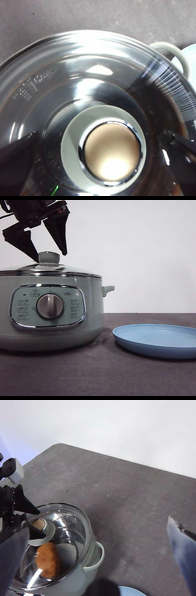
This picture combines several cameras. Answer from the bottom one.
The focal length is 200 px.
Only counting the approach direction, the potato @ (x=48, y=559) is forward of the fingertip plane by 0.233 metres.
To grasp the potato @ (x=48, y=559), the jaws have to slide left.
